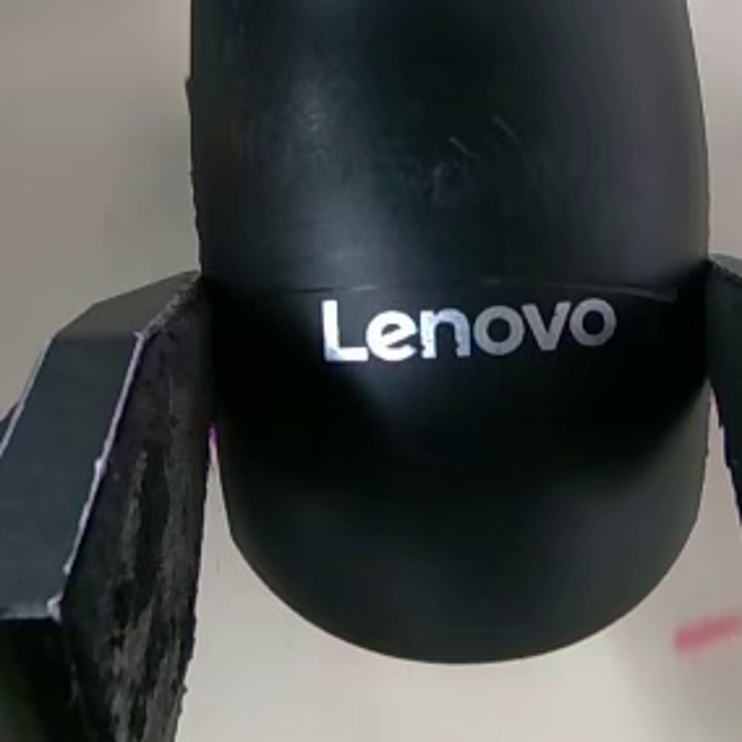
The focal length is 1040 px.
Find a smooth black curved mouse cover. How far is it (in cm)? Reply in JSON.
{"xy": [450, 189], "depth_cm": 9.2}
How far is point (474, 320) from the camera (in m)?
0.09
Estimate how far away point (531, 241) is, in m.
0.09
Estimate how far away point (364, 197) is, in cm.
9.3
